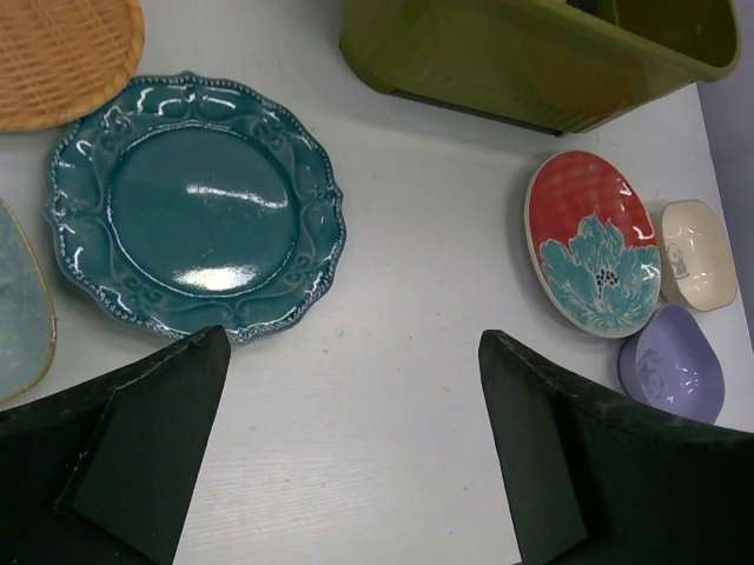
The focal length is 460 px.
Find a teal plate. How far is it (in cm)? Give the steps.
Pixel: (194, 217)
Edges: (50, 194), (342, 218)
Apparent span = sqrt((342 - 50)**2 + (218 - 194)**2) = 293 px
Real span ~ 19.8 cm
Distance = focal length * real span / apparent span = 460 * 19.8 / 293 = 31.1 cm
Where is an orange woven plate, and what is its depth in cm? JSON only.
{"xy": [68, 52], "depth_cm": 31.1}
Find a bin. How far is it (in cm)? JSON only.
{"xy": [559, 65], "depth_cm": 39.2}
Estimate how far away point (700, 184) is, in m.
0.683
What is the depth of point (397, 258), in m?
0.417
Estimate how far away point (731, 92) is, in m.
0.756
